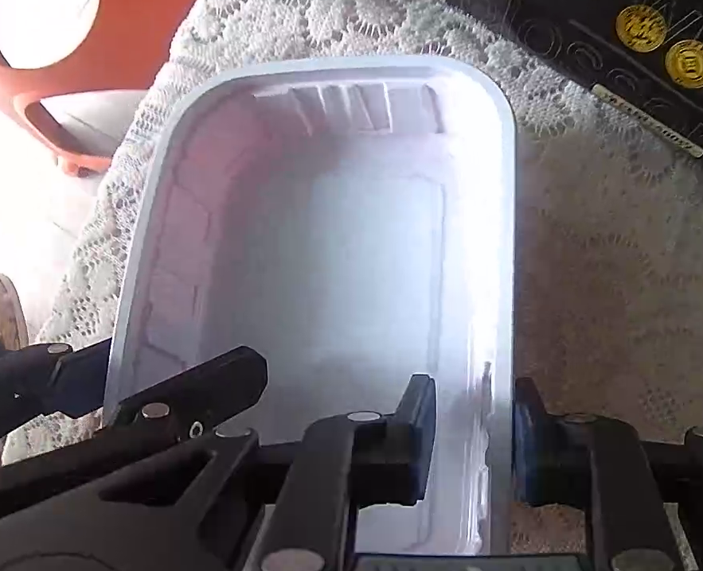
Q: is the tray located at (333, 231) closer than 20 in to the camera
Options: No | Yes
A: Yes
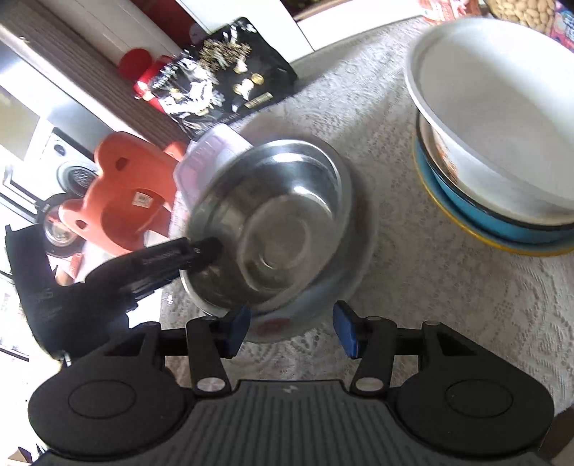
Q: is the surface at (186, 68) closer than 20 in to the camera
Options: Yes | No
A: Yes
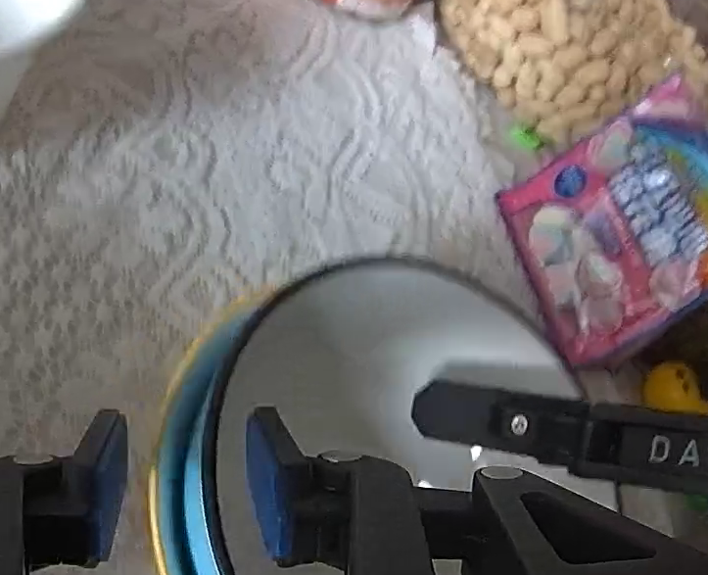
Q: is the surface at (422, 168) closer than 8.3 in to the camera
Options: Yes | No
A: No
